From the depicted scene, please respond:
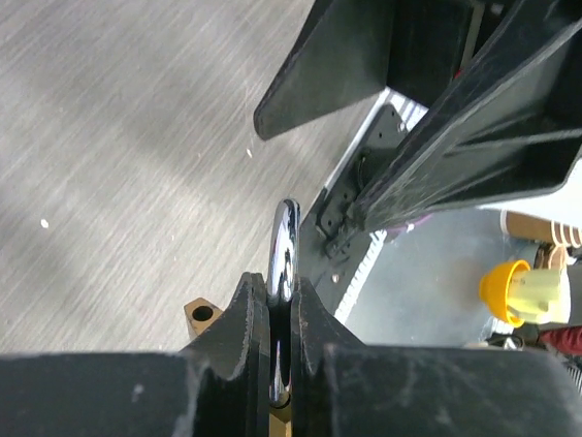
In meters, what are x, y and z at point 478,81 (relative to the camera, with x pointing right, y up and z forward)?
(0.056, 0.041, 0.121)

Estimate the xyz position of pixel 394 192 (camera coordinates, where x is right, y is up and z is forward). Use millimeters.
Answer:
(33, 8, 129)

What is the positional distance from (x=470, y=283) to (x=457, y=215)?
0.126 metres

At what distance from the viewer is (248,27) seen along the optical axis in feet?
1.275

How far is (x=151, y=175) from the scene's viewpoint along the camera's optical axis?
13.01 inches

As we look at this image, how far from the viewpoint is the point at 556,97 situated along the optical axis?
0.140m

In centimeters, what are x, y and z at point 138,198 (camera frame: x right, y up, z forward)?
(-12.2, 1.6, 32.4)

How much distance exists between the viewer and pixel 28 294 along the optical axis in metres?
0.275

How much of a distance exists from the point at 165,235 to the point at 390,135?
1.029ft

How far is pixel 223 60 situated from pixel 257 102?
49 mm

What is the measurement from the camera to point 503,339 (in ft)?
2.232

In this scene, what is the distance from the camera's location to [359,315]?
50.2cm

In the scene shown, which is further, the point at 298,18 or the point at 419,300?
the point at 419,300

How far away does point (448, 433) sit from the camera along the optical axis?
2.9 cm

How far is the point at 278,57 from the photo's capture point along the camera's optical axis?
0.413 metres

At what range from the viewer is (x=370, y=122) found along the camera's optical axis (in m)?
0.511

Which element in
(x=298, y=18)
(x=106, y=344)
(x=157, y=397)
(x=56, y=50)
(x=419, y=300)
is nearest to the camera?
(x=157, y=397)

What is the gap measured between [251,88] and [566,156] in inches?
11.87

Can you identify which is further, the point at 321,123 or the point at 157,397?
the point at 321,123

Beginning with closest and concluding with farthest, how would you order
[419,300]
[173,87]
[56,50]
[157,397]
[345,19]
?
[157,397], [345,19], [56,50], [173,87], [419,300]

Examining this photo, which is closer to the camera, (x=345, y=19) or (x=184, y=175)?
(x=345, y=19)

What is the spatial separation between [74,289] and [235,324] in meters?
0.253

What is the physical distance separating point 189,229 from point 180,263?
0.031 m
